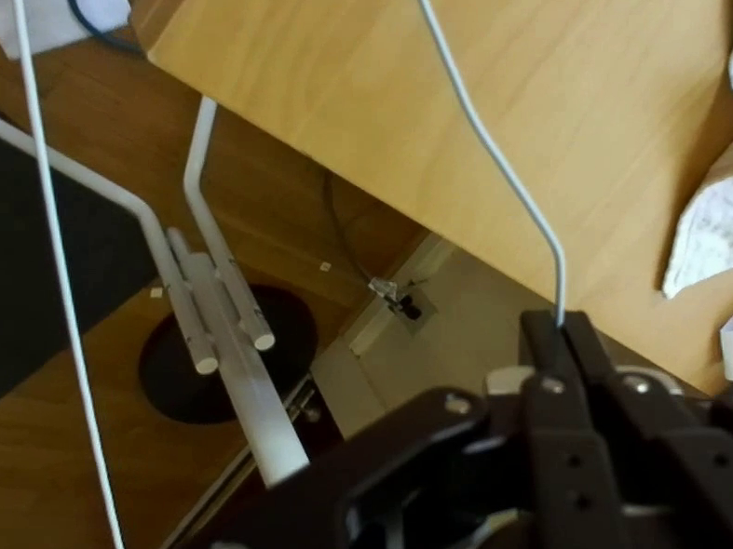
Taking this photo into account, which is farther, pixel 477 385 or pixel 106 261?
pixel 477 385

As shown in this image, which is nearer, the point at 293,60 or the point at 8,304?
the point at 293,60

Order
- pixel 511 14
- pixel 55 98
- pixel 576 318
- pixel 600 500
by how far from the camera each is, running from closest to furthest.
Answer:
1. pixel 600 500
2. pixel 576 318
3. pixel 511 14
4. pixel 55 98

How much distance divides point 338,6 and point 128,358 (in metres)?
1.155

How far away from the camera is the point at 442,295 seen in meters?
1.399

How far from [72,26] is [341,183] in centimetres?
50.6

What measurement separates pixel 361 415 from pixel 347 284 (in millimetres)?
280

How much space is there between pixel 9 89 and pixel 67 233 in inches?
9.28

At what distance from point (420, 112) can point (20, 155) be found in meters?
0.852

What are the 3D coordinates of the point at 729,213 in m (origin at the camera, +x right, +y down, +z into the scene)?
(0.258, -0.043, 0.462)

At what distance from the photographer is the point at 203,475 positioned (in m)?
1.611

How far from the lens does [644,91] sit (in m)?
0.358

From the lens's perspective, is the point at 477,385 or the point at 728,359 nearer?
the point at 728,359

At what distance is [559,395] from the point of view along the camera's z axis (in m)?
0.121

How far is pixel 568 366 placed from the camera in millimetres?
133

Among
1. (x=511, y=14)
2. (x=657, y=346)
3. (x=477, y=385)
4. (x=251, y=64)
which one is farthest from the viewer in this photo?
(x=477, y=385)

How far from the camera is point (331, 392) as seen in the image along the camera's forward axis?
1.521 m

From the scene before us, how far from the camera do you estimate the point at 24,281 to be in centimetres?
110.9

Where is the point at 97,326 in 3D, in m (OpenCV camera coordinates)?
(-0.455, 0.088, 1.220)

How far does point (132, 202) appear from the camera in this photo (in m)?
0.813

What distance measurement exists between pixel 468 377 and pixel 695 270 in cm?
83.3

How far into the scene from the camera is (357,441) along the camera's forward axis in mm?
110

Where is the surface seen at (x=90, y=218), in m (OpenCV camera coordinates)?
(-0.416, -0.086, 1.090)
